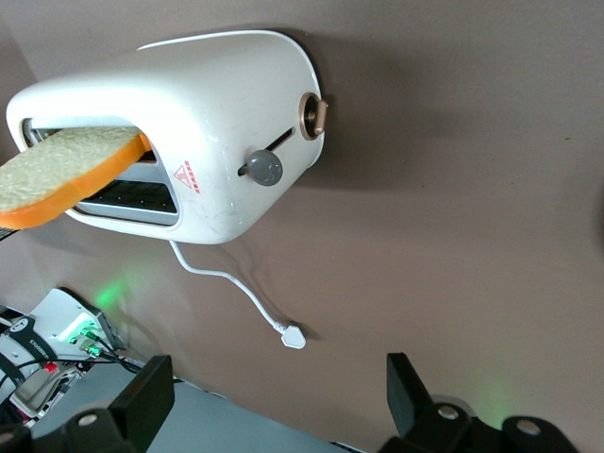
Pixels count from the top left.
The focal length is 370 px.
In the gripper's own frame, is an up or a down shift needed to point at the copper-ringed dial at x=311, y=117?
Up.
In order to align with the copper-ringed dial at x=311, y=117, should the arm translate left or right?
Right.
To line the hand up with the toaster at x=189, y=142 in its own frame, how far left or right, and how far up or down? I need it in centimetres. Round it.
Left: 6 cm, then up: 10 cm.
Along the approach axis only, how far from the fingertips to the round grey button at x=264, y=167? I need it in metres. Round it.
0.08 m.
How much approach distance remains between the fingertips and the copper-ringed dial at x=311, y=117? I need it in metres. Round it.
0.17 m.
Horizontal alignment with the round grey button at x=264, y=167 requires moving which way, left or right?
Left.
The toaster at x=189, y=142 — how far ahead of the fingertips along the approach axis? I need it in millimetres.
79 mm.
